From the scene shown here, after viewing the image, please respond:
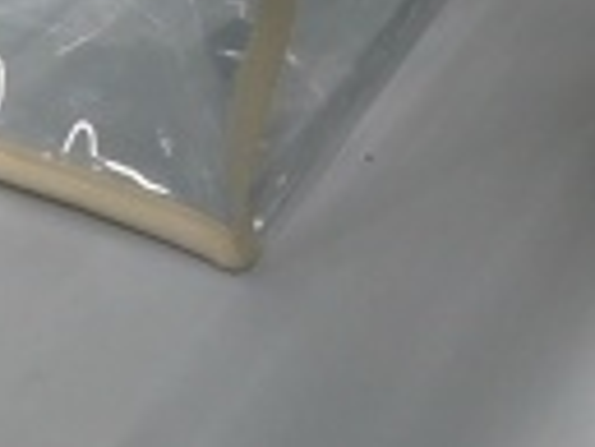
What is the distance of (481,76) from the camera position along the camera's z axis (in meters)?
0.32

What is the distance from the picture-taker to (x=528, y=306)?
256mm

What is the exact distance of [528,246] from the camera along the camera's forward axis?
0.887ft

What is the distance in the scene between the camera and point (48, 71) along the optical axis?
32.5cm

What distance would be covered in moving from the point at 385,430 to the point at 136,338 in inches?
2.67

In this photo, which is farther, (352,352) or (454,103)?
(454,103)

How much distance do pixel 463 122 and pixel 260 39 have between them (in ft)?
0.28

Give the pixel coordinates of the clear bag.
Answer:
(66, 6)

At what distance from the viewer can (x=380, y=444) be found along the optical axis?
0.754 ft

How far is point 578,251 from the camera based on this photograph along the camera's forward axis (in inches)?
10.58

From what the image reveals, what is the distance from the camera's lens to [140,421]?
236 millimetres

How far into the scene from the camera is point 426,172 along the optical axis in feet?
0.95

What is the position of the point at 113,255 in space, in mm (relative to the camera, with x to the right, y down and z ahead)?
(-50, 9, 273)

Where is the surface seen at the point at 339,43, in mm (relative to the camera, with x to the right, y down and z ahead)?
(13, -57, 331)

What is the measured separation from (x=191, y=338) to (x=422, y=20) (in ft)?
0.47

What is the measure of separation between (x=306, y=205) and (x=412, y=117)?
0.05 metres

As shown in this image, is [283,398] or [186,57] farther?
[186,57]

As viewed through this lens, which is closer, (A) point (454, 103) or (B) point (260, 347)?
(B) point (260, 347)
